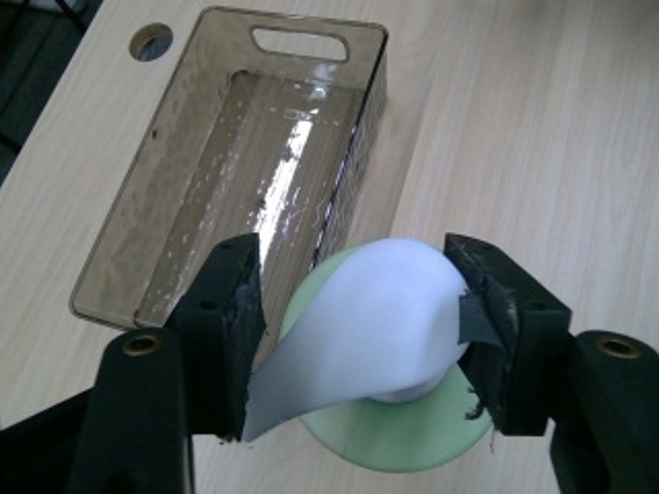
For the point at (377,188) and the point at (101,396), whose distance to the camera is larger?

the point at (377,188)

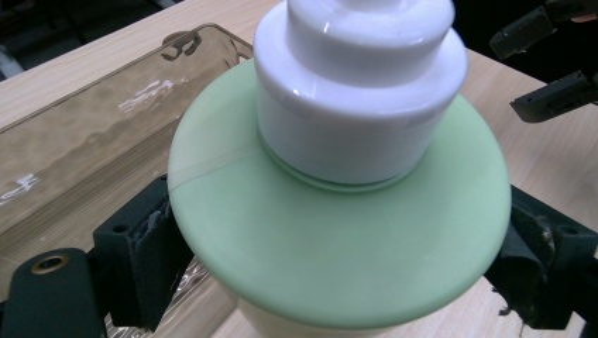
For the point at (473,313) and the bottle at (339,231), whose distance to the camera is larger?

the point at (473,313)

